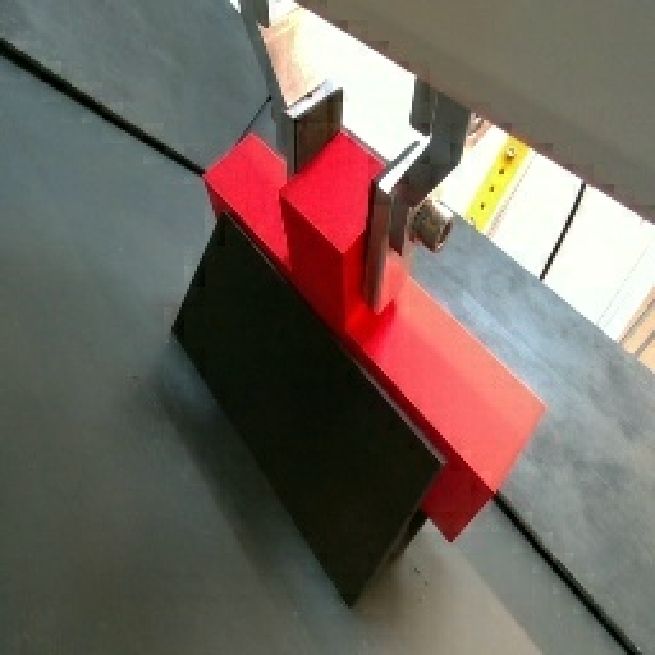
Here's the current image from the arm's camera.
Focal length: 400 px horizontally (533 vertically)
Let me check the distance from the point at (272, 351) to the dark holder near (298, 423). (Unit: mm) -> 23 millimetres.
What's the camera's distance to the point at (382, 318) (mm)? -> 147 millimetres.
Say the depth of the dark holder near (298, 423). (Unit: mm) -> 147 millimetres.
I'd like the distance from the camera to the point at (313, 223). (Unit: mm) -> 127 millimetres.
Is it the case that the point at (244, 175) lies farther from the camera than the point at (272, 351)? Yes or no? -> Yes.
